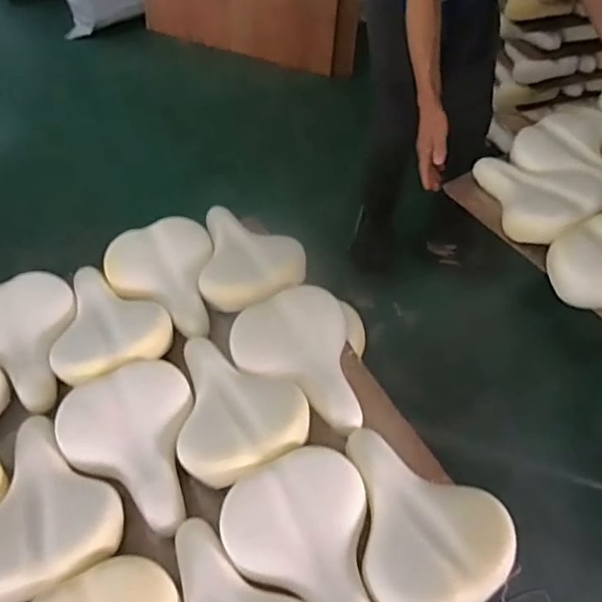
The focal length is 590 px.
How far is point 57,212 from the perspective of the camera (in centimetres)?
234.7

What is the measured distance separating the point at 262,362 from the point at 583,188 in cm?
65.6

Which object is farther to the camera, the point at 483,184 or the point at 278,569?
the point at 483,184

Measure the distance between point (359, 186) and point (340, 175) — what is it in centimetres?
9.9

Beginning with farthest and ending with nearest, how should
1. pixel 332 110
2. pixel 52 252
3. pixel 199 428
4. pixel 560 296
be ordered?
pixel 332 110 > pixel 52 252 > pixel 560 296 > pixel 199 428

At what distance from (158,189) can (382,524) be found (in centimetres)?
227.2

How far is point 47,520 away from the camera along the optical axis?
29.40 inches

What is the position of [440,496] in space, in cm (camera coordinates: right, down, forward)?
(17.1, 24.0, 72.6)

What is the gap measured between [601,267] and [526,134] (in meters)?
0.367

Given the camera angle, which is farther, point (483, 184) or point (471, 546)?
point (483, 184)

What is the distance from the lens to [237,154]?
2837 millimetres

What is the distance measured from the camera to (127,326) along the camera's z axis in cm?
94.4

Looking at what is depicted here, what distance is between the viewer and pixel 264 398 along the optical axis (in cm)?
85.1

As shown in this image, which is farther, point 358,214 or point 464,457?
point 358,214

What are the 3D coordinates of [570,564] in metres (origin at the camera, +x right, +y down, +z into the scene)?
(0.536, 0.524, 1.181)

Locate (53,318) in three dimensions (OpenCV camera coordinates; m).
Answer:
(-0.406, 0.028, 0.972)

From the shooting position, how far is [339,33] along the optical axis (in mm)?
2477

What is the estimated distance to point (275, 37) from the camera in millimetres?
2628

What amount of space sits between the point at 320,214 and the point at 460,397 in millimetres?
851

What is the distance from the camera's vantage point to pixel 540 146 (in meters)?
1.156

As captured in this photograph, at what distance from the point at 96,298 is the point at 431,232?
3.696ft

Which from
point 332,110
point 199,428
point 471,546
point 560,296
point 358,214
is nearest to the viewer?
point 471,546

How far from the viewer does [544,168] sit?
1122 mm
